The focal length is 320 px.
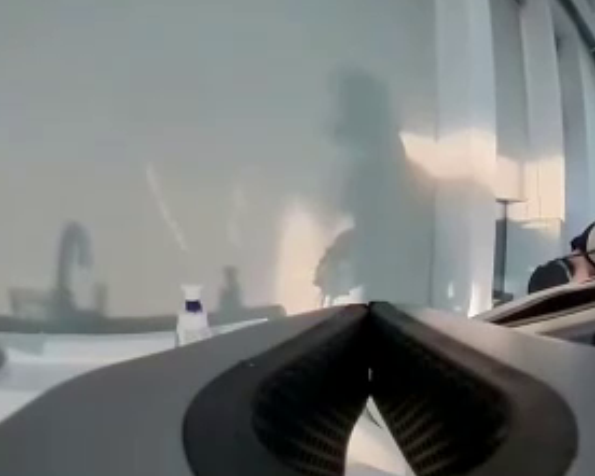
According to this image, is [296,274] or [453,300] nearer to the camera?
[296,274]

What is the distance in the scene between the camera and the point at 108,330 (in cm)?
68.3

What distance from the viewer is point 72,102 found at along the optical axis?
1.913ft

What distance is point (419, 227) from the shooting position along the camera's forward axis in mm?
1122

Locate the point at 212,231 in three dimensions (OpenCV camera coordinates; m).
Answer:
(-0.197, -0.012, 0.771)

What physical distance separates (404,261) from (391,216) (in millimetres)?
175

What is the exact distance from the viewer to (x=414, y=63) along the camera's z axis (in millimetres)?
1028

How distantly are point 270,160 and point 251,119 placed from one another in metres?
0.114

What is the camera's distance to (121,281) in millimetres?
689

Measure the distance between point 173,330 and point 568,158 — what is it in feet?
9.224

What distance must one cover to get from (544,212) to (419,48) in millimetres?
1303

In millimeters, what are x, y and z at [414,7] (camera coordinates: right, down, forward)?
(437, -896, 999)

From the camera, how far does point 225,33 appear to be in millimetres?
700

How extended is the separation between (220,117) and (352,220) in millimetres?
476

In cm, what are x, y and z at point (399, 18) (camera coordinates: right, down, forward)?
(35.6, -80.4, 96.9)

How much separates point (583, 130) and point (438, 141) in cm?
187.6

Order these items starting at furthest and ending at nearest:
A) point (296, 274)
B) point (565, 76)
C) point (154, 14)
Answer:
1. point (565, 76)
2. point (296, 274)
3. point (154, 14)

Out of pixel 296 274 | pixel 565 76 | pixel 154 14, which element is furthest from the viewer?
pixel 565 76

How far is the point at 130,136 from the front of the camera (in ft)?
2.140

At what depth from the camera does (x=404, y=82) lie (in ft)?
3.318

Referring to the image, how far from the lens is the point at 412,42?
1.013 m

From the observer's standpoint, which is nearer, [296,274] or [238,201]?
[238,201]

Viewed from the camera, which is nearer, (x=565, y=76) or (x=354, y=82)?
(x=354, y=82)
